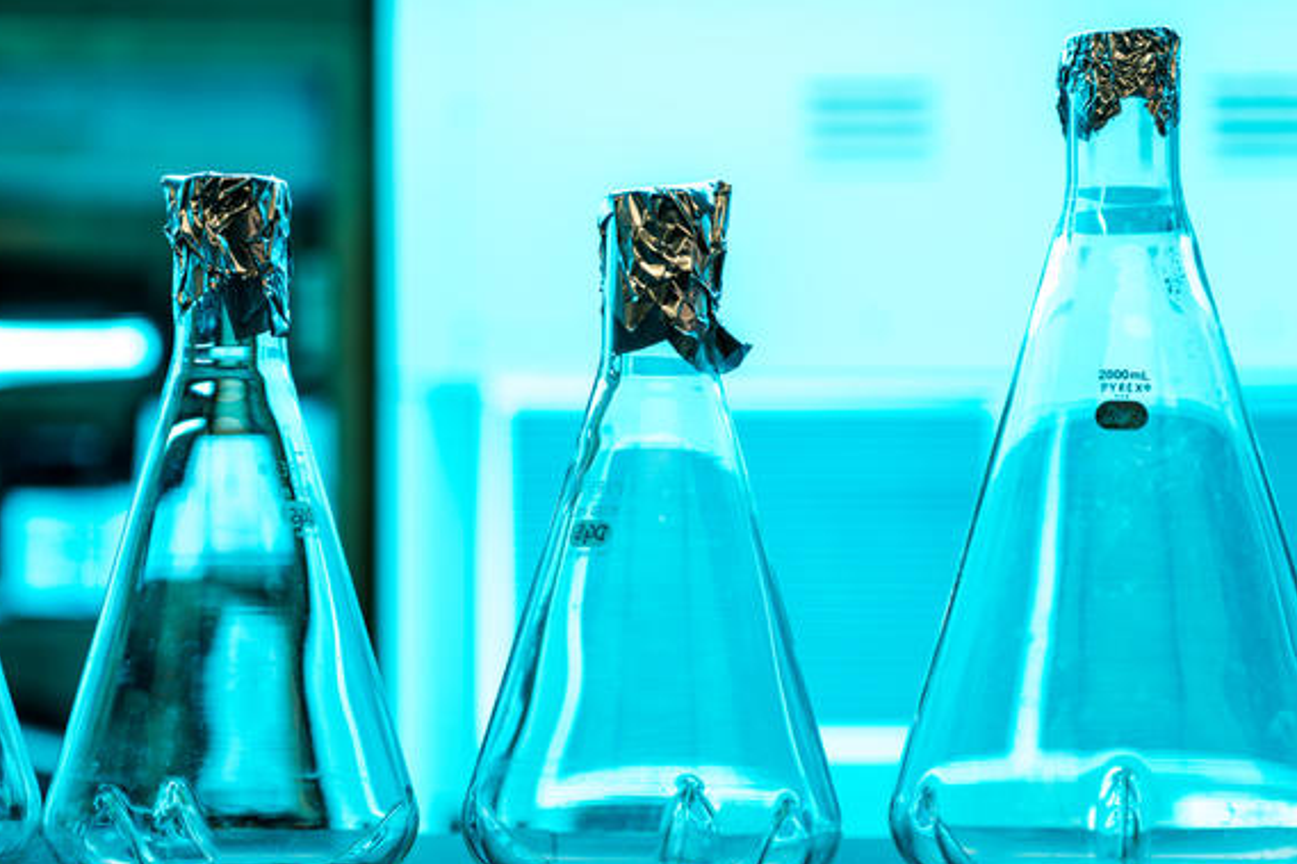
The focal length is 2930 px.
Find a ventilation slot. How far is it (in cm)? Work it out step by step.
Position in the image: (871, 121)
Edges: (805, 119), (935, 121)
Size in the image = sqrt((935 - 805)^2 + (121 - 119)^2) = 130 px
True size: about 15.6 cm
Depth = focal length * true size / size in the image = 2930 * 15.6 / 130 = 351.6 cm
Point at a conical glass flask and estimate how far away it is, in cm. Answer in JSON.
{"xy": [1124, 575], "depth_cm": 97.8}
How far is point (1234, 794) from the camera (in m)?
0.956
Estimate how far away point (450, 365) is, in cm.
352.2
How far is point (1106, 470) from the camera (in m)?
0.993
